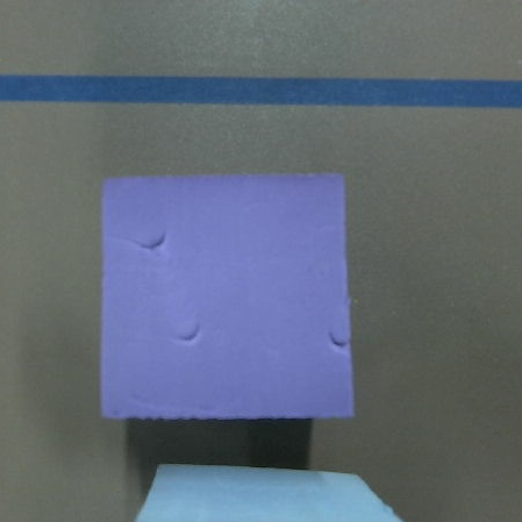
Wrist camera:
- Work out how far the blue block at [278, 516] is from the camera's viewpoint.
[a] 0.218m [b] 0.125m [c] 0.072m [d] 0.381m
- b
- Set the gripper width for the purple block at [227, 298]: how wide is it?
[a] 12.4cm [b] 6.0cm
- b
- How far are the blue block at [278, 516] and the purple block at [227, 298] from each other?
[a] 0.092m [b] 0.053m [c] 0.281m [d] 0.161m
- b
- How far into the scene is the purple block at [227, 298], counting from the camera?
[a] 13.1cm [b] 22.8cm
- a
